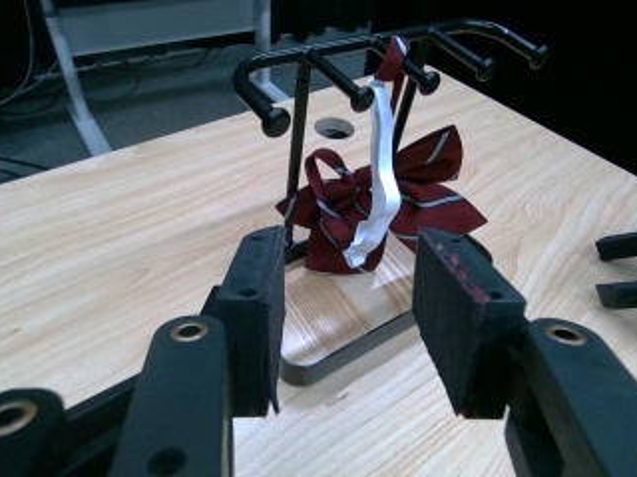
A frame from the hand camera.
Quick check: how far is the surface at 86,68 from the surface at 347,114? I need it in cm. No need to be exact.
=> Approximately 170 cm
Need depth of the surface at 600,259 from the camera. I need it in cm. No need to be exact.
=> Approximately 41 cm
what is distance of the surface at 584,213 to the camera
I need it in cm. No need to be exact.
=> Approximately 46 cm
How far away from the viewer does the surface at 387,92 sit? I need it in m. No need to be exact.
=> Approximately 0.24 m
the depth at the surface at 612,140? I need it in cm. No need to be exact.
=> Approximately 104 cm
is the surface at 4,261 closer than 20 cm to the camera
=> No
